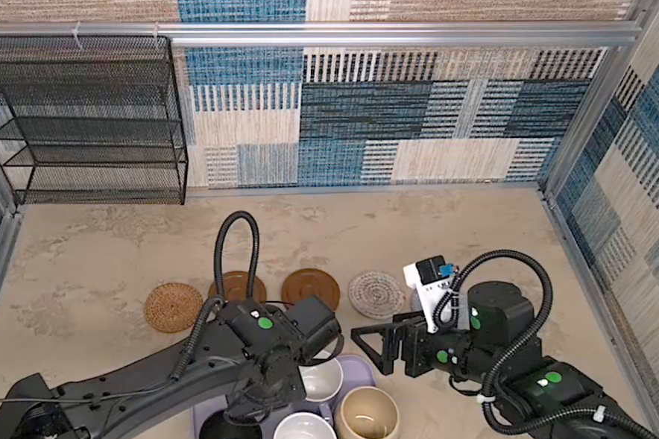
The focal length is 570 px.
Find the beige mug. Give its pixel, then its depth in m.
(367, 417), 0.893 m
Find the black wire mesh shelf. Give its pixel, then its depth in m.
(63, 115), 1.111 m
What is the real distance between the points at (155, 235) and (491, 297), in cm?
71.7
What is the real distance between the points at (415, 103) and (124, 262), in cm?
65.3
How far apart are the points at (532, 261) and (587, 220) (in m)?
0.608
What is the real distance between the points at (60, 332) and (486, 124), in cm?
92.1
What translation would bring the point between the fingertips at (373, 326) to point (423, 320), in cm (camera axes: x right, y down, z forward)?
4.5, -2.0, -9.0
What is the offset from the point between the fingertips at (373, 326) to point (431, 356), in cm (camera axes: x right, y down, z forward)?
5.2, 2.3, -9.6
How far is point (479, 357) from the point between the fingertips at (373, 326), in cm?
17.1
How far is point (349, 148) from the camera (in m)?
1.191
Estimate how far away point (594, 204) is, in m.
1.122
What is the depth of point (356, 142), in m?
1.183
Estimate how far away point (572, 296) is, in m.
1.068
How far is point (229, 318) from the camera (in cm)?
57.9
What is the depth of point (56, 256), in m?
1.125
